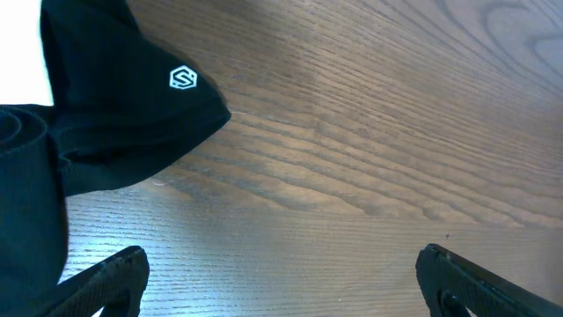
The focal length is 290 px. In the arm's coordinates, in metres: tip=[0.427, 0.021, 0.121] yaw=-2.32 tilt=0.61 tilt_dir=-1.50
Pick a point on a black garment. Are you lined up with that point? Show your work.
Black garment: pixel (126, 122)
Where the gripper would land if lowered vertically: (206, 199)
Offset right in the image ≈ -0.052 m
Offset up in the image ≈ 0.051 m
Image right, in the arm's axes = (cos(yaw), sin(yaw)) = (cos(-2.32), sin(-2.32)) = (-0.681, -0.732)
Image up, in the arm's axes = (-sin(yaw), cos(yaw)) = (0.732, -0.681)
Move = offset right × image right + offset up × image up = -0.052 × (-0.681, -0.732) + 0.051 × (0.732, -0.681) = (0.073, 0.003) m
Target = tip + move = (0.427, 0.021) + (0.073, 0.003) = (0.500, 0.024) m
Distance to move = √(0.073² + 0.003²) = 0.073 m
Lined up (within 0.02 m)? 0.073 ≥ 0.02, so no
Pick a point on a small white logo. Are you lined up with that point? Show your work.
Small white logo: pixel (182, 75)
Where the gripper would land if lowered vertically: (206, 199)
Offset right in the image ≈ -0.019 m
Offset up in the image ≈ 0.085 m
Image right, in the arm's axes = (cos(yaw), sin(yaw)) = (cos(-2.32), sin(-2.32)) = (-0.681, -0.732)
Image up, in the arm's axes = (-sin(yaw), cos(yaw)) = (0.732, -0.681)
Move = offset right × image right + offset up × image up = -0.019 × (-0.681, -0.732) + 0.085 × (0.732, -0.681) = (0.075, -0.044) m
Target = tip + move = (0.427, 0.021) + (0.075, -0.044) = (0.502, -0.023) m
Distance to move = √(0.075² + (-0.044)²) = 0.087 m
Lined up (within 0.02 m)? 0.087 ≥ 0.02, so no
